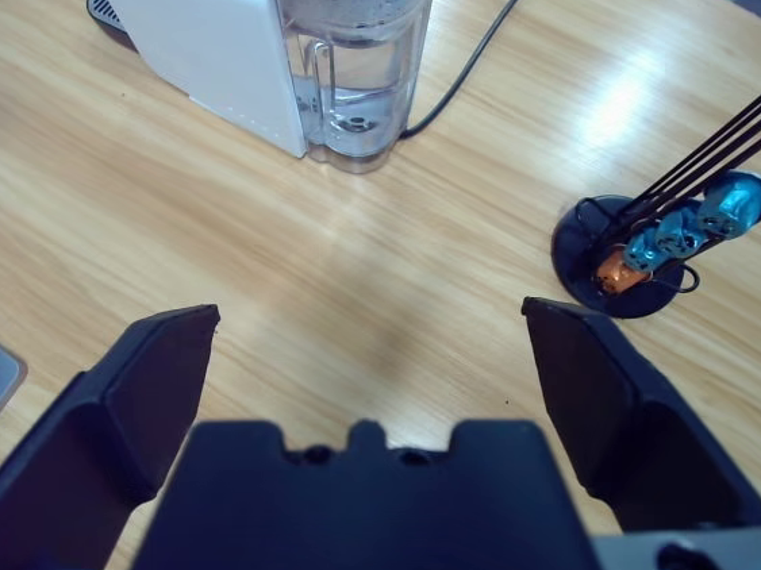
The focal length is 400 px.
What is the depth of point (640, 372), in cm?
8.0
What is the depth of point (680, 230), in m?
0.237
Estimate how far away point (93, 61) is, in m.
0.381
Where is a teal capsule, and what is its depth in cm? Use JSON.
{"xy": [738, 197], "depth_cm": 20.3}
